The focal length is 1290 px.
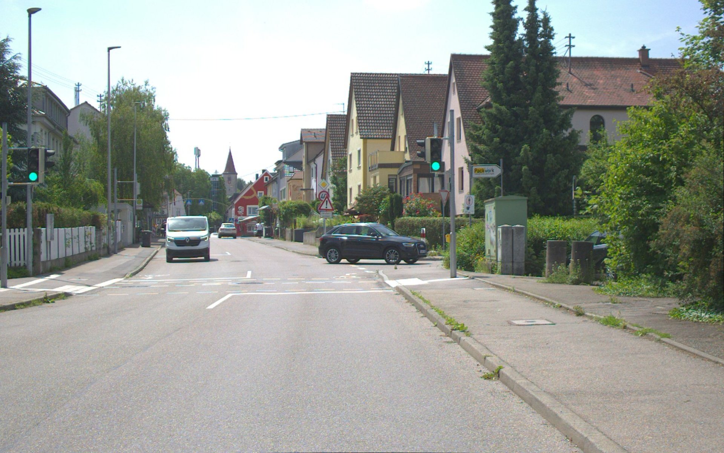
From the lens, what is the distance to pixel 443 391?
37.0 feet

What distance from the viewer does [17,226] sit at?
39.3m

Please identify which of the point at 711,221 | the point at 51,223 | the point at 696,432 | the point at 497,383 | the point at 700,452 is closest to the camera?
the point at 700,452

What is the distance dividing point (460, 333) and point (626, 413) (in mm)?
7404

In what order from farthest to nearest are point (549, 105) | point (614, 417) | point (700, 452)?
point (549, 105)
point (614, 417)
point (700, 452)

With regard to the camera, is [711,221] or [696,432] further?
[711,221]

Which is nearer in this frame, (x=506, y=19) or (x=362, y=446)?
(x=362, y=446)

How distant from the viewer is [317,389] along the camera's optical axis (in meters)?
11.4

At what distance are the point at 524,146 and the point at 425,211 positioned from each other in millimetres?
10161

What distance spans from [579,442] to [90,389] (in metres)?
4.93

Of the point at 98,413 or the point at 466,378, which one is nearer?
the point at 98,413

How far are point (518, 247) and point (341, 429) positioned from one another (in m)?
26.4

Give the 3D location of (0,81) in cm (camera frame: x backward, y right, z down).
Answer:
(-6598, -1836, -713)

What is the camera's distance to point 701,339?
44.7 feet

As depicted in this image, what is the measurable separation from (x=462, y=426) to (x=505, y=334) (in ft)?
21.3

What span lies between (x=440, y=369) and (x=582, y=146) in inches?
1834

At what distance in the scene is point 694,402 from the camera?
9.67 metres

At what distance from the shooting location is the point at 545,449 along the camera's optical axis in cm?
844

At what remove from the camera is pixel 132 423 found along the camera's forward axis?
969 cm

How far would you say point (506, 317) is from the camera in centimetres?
1839

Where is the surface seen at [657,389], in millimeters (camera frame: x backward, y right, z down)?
(-10502, 2423, 1355)

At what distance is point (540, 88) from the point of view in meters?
58.4

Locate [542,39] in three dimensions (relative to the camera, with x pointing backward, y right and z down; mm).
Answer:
(-58531, 8263, -8202)
